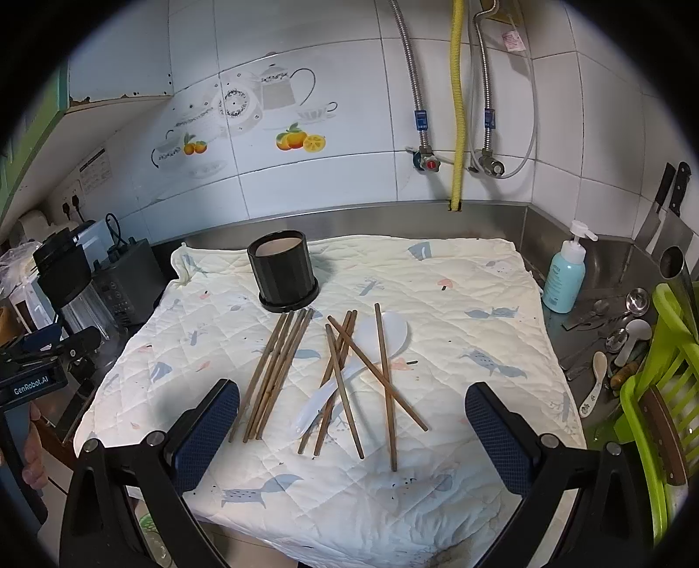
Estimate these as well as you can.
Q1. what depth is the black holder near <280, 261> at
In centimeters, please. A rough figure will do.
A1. 40 cm.

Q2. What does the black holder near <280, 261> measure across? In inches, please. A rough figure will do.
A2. 4 in.

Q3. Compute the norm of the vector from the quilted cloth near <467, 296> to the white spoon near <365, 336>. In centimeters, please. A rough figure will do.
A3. 19 cm.

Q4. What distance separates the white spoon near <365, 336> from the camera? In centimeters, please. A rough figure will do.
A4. 39 cm.

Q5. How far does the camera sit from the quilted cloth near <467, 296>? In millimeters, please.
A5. 428 mm.

